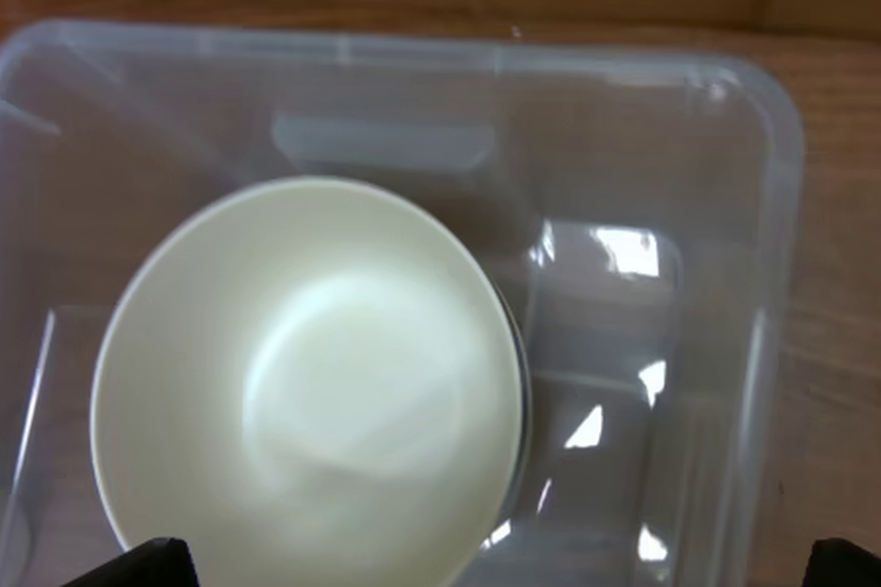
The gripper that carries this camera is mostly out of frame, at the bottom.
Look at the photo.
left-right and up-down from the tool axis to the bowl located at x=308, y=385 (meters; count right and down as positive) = [-0.085, 0.070]
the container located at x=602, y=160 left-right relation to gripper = right
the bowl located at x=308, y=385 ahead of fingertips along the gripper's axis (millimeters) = 189
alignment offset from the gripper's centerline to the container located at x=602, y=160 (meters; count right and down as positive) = [0.038, -0.036]
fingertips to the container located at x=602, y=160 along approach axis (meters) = 0.158
